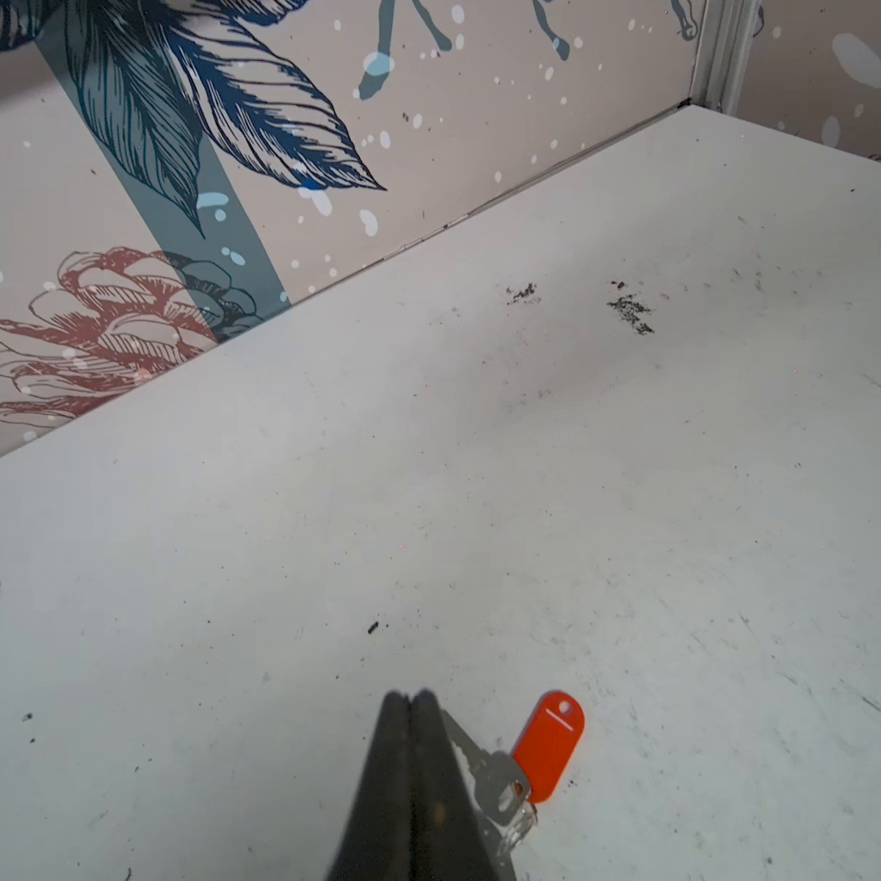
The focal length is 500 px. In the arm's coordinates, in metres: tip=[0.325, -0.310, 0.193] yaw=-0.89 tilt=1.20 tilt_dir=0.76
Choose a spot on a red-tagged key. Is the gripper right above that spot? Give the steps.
Red-tagged key: at (553, 732)
Where the gripper would land: (483, 824)
Error right in the picture ≈ 0.038 m
Error up in the picture ≈ 0.033 m
Picture right, in the arm's axes = (cos(yaw), sin(yaw)) = (cos(-0.89), sin(-0.89)) = (0.629, -0.777)
Picture up, in the arm's axes = (-sin(yaw), cos(yaw)) = (0.777, 0.629)
Move = error right × picture right + error up × picture up = 0.038 × (0.629, -0.777) + 0.033 × (0.777, 0.629) = (0.050, -0.009) m
Target = tip + move = (0.325, -0.310) + (0.050, -0.009) = (0.375, -0.319) m
Length of the move = √(0.050² + (-0.009)²) = 0.051 m
Lined up (within 0.02 m)? 0.051 ≥ 0.02, so no
